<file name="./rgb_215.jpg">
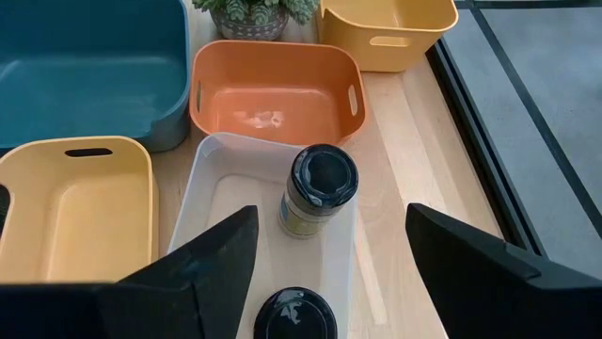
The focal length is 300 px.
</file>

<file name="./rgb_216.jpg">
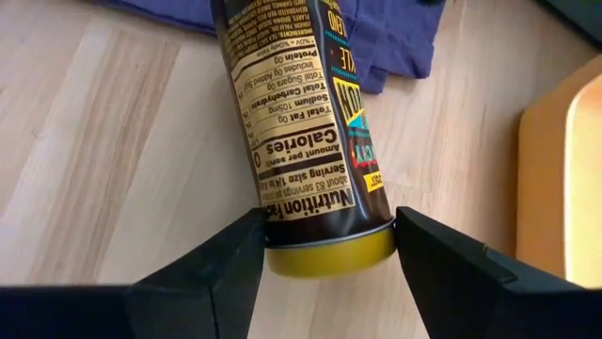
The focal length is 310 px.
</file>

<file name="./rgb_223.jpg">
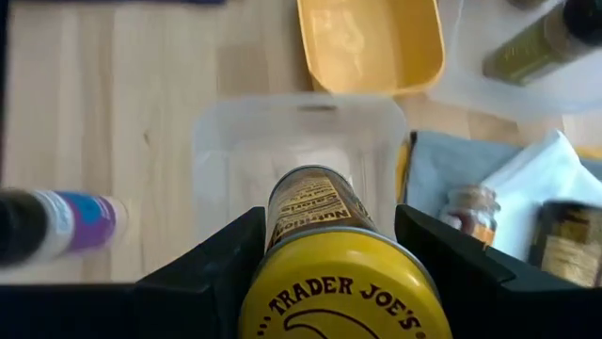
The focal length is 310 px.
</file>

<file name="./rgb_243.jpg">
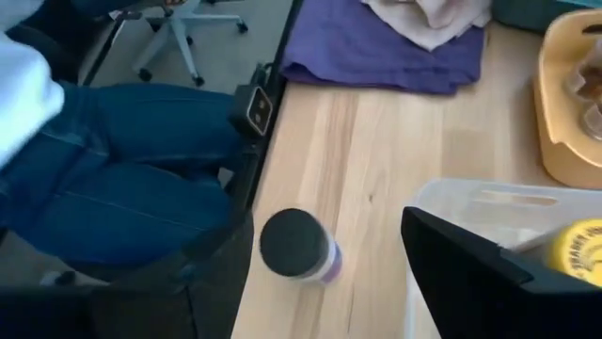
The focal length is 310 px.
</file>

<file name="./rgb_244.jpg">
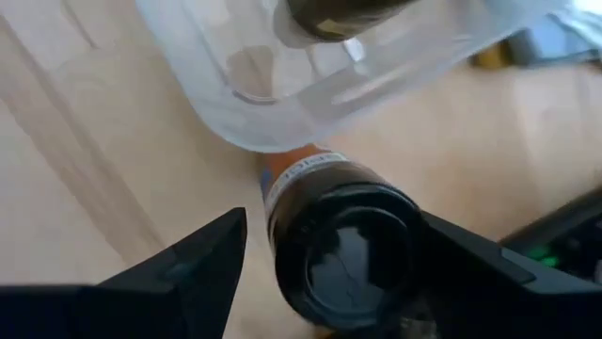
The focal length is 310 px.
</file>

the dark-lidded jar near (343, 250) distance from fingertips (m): 0.03
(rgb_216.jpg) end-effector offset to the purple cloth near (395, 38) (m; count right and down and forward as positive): [+0.03, -0.06, +0.06]
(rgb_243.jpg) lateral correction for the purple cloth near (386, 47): right
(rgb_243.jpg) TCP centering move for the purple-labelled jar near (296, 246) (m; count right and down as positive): [-0.01, +0.06]
